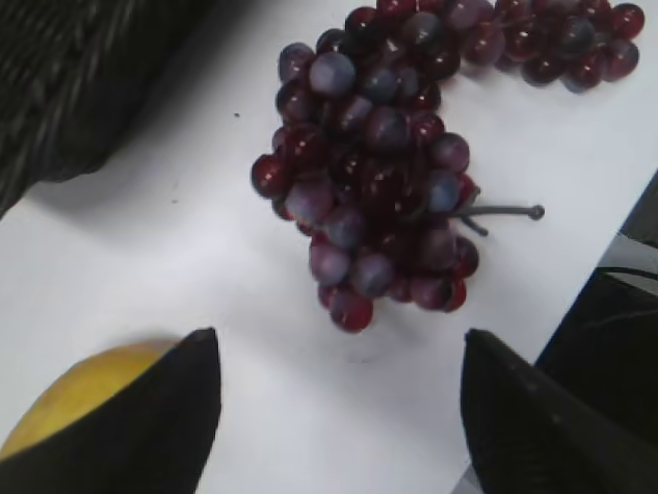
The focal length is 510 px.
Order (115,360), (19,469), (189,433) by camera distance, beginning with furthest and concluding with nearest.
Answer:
1. (115,360)
2. (189,433)
3. (19,469)

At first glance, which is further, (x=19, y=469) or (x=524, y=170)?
(x=524, y=170)

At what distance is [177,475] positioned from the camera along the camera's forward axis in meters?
0.095

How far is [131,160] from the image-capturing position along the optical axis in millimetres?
250

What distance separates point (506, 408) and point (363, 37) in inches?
7.35

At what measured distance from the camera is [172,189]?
250 millimetres

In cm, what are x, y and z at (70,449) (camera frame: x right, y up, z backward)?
(-3.6, -2.8, -7.2)

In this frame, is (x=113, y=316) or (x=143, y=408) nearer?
(x=143, y=408)

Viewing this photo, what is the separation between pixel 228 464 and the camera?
24.7 cm

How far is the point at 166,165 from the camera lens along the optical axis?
0.250 metres

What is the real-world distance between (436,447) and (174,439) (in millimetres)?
193

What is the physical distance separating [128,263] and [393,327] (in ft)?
0.436

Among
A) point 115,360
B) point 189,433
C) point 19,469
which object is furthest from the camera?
point 115,360

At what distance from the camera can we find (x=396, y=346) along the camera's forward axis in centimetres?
25.5

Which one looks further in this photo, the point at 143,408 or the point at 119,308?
the point at 119,308

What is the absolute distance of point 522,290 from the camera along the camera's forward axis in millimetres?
265

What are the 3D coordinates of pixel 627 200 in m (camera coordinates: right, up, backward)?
(0.157, 0.025, -0.269)

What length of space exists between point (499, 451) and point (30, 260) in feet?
0.758

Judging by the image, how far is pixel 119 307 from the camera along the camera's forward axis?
246mm

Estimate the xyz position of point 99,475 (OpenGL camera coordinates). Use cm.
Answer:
(-2.9, -2.9, -6.6)

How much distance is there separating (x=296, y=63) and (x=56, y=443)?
0.636 ft

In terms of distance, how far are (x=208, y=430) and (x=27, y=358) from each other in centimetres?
17.5

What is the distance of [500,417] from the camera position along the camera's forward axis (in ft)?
0.318
